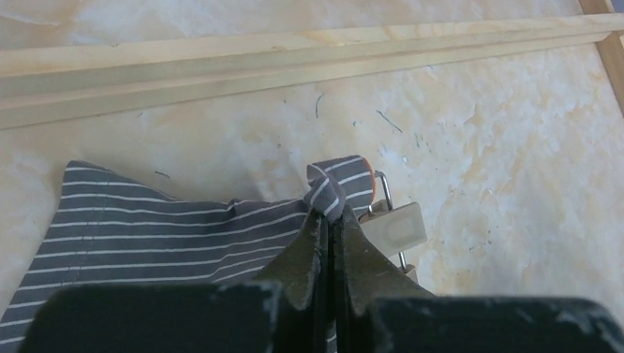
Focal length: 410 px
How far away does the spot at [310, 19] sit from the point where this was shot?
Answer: ~268 millimeters.
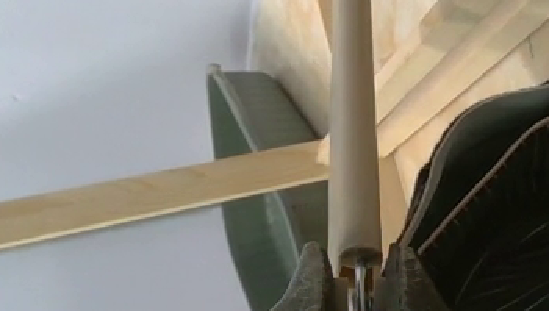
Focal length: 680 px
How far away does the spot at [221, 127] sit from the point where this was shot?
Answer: ~761 millimeters.
